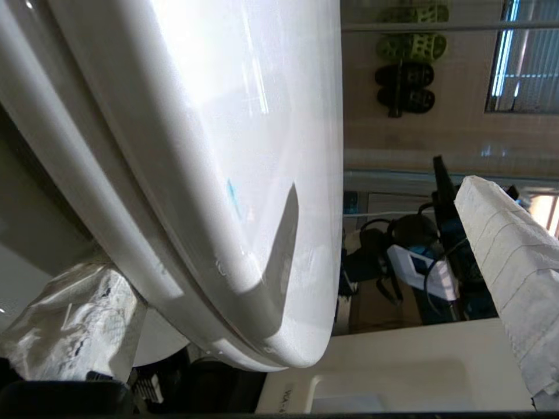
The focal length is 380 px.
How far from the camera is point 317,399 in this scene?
0.369 metres

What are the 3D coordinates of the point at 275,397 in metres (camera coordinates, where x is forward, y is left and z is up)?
(0.368, 0.003, -0.186)

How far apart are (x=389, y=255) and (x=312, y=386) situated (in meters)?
0.279

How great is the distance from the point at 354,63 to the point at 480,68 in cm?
46.1

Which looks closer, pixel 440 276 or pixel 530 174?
pixel 440 276

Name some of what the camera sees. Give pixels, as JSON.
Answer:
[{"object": "lid", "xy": [233, 146]}]

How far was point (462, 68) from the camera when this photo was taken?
1.413 m

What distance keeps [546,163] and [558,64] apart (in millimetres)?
552

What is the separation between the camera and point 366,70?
1505mm

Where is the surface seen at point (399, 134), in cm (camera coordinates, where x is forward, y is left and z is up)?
(154.9, -49.4, 30.5)

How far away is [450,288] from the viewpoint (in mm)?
579

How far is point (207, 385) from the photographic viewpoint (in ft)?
1.444

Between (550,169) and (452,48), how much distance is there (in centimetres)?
61.4

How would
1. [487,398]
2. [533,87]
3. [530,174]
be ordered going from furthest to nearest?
[533,87], [530,174], [487,398]

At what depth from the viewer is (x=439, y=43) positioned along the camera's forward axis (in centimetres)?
138.5

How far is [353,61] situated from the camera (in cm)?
151.1

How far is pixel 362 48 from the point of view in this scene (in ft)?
4.870

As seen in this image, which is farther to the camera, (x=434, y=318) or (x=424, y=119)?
(x=424, y=119)
